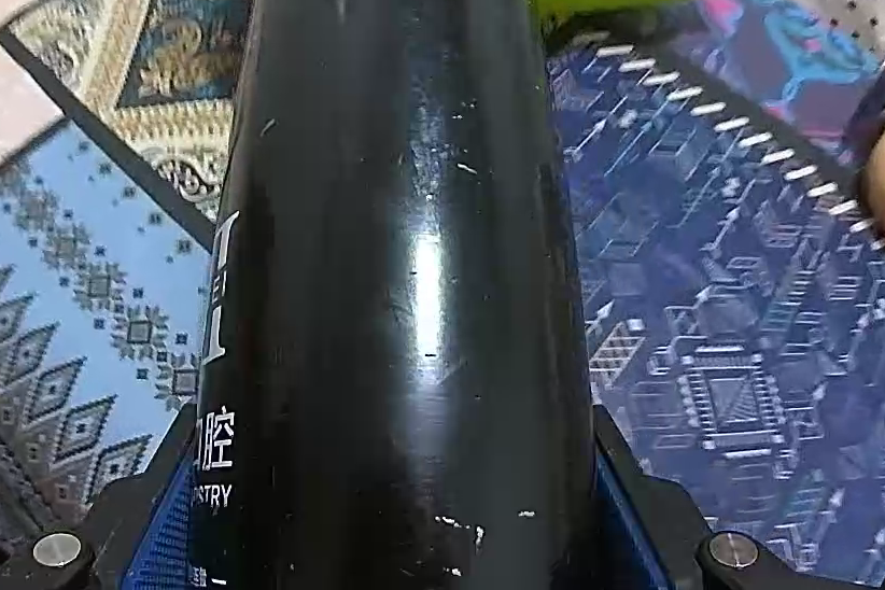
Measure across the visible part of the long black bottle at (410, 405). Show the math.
Physical size: about 5.6 cm
Endpoints: (200, 405), (588, 405)
Apparent size = 588 - 200 = 388 px
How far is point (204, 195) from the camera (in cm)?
18.5
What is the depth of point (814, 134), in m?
0.20
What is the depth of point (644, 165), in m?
0.19
